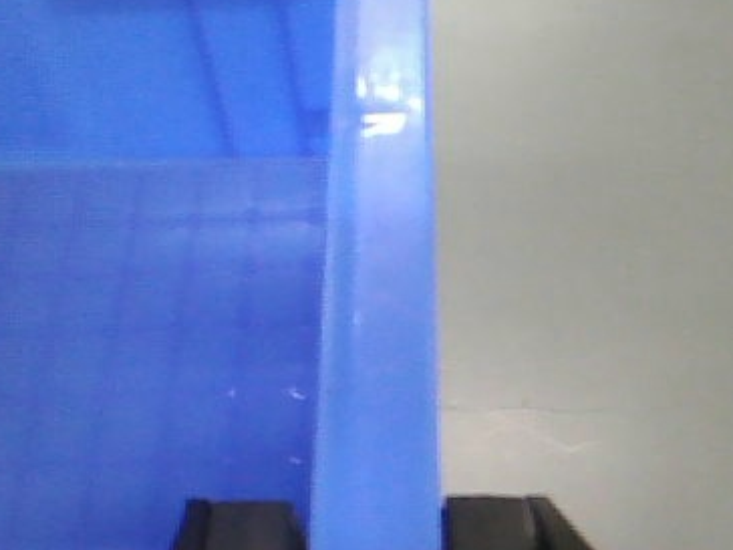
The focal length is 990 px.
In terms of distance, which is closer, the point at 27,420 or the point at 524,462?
the point at 27,420

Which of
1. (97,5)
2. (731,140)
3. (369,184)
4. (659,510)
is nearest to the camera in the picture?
(369,184)

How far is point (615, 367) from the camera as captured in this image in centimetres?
124.9

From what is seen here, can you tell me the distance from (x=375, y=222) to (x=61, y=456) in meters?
0.177

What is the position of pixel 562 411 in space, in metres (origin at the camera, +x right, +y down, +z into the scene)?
(0.242, 0.170, 1.228)

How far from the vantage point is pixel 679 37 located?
1.578 m

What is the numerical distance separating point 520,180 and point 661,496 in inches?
19.56

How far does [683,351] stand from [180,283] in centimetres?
104.0

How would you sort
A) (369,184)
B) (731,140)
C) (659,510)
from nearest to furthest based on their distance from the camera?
(369,184) → (659,510) → (731,140)

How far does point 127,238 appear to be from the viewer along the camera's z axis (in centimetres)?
34.2

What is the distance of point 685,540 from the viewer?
1132 mm

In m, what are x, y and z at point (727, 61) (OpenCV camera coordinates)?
(0.554, -0.328, 1.545)

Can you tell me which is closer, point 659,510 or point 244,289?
point 244,289

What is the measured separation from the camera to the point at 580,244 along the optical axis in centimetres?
136.0

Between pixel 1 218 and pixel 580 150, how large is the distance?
1209 mm

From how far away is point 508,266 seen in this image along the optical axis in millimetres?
1351

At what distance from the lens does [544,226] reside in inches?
54.49

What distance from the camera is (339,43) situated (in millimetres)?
190

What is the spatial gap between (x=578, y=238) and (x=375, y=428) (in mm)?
1272

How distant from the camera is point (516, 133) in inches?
58.48

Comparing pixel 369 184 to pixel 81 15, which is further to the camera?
pixel 81 15

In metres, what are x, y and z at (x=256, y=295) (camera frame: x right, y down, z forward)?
(-0.037, 0.007, 0.332)
